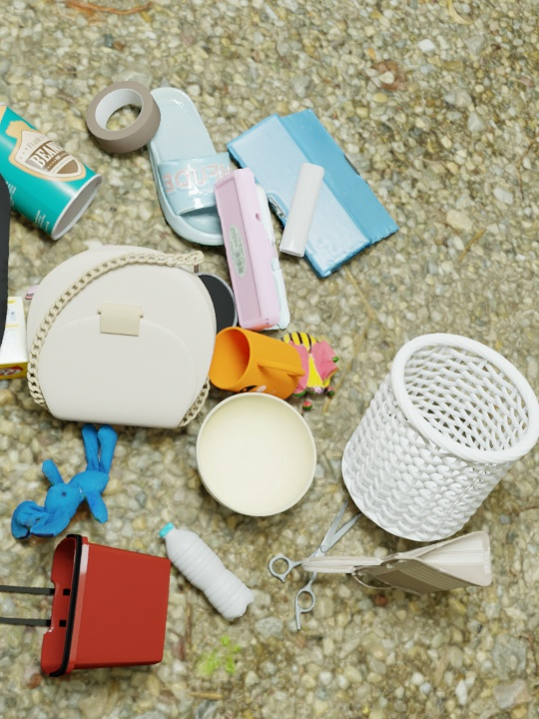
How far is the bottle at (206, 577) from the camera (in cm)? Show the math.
Edges: (163, 526), (245, 611)
Actual size ≈ 14.0 cm
Apparent size = sqrt((245 - 163)^2 + (611 - 526)^2) = 118 px
Focal length ≈ 920 px
Distance = focal length * actual size / apparent size = 920 * 14.0 / 118 = 109.2 cm
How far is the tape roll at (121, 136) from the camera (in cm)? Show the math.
Edges: (84, 117), (160, 117)
Actual size ≈ 9.9 cm
Apparent size = 160 - 84 = 76 px
Distance = focal length * actual size / apparent size = 920 * 9.9 / 76 = 119.8 cm
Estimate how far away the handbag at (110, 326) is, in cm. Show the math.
Edges: (26, 333), (216, 333)
Actual size ≈ 22.2 cm
Apparent size = 216 - 26 = 190 px
Distance = focal length * actual size / apparent size = 920 * 22.2 / 190 = 107.5 cm
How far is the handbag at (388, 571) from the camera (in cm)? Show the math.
Edges: (302, 568), (489, 546)
Actual size ≈ 22.5 cm
Apparent size = sqrt((489 - 302)^2 + (568 - 546)^2) = 188 px
Distance = focal length * actual size / apparent size = 920 * 22.5 / 188 = 110.1 cm
